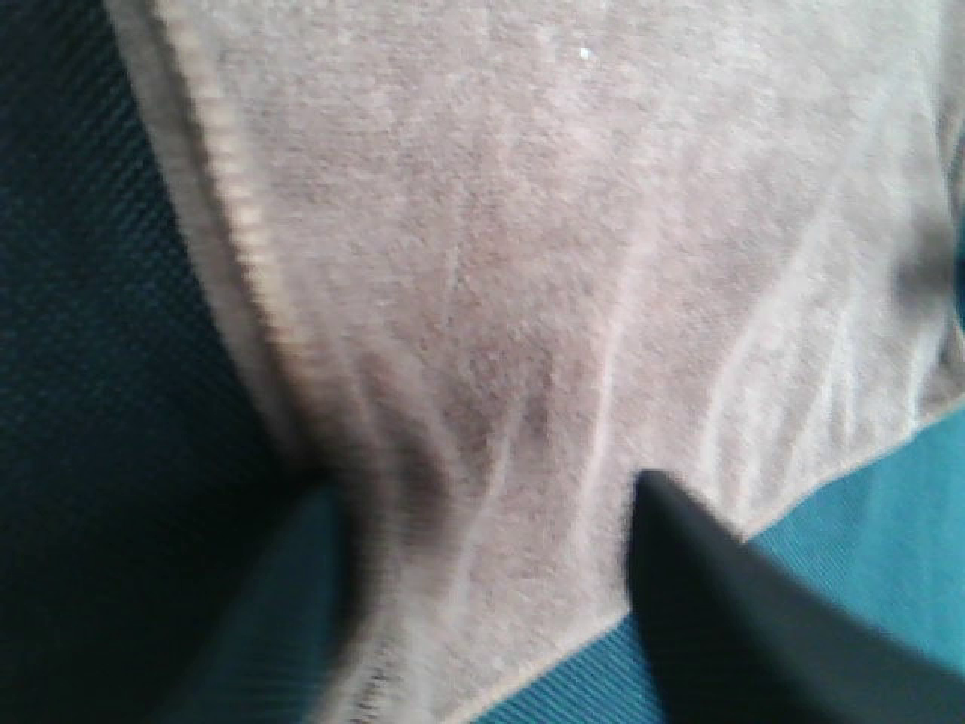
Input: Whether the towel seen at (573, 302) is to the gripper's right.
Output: yes
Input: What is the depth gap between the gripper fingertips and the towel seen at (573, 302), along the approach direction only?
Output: 3.9 centimetres or so.
